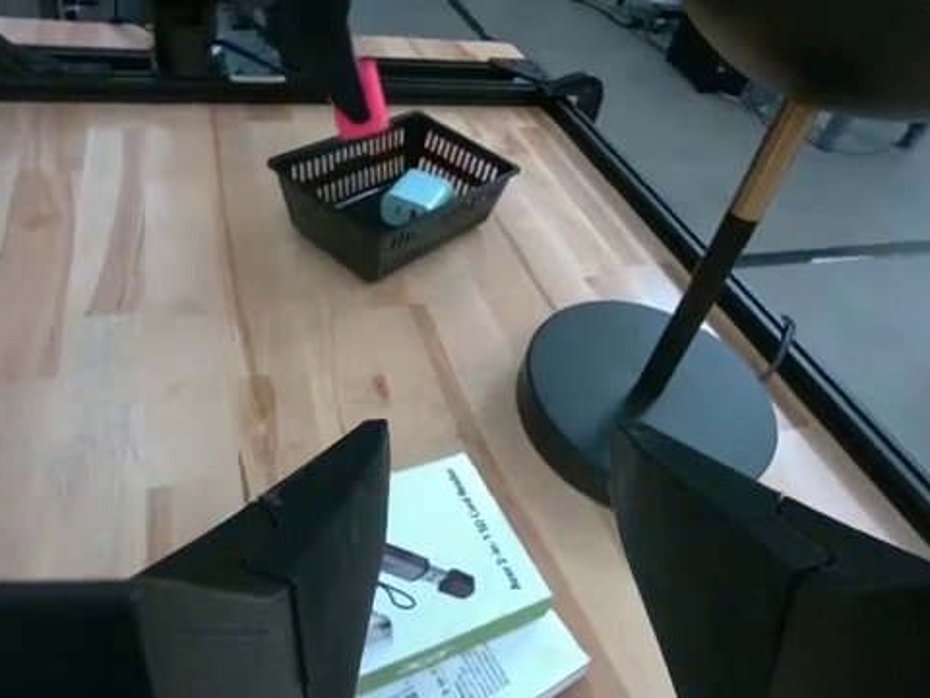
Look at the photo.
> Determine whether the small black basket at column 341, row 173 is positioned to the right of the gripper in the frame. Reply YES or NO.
NO
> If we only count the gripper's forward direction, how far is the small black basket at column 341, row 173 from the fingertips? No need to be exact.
40 centimetres
